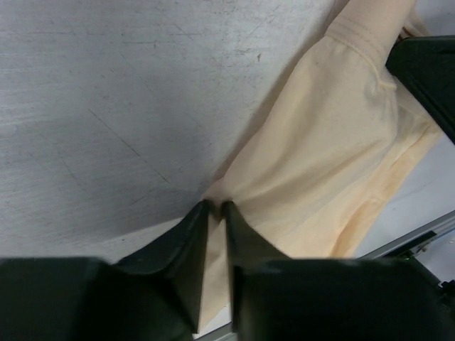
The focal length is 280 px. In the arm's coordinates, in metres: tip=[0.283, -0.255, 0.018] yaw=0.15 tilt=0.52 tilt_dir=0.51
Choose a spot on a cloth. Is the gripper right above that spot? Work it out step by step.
Cloth: at (345, 133)
Where the gripper would land: (216, 205)
Error right in the picture ≈ 0.071 m
Error up in the picture ≈ 0.031 m
Picture right, in the arm's axes = (cos(yaw), sin(yaw)) = (cos(0.15), sin(0.15)) = (0.989, 0.149)
Picture up, in the arm's axes = (-sin(yaw), cos(yaw)) = (-0.149, 0.989)
Move = error right · picture right + error up · picture up = 0.071 · (0.989, 0.149) + 0.031 · (-0.149, 0.989) = (0.066, 0.041) m
New position = tip + move = (0.283, -0.255) + (0.066, 0.041) = (0.349, -0.214) m
Length of the move = √(0.066² + 0.041²) = 0.078 m
Lined up (within 0.02 m)? 0.078 ≥ 0.02, so no
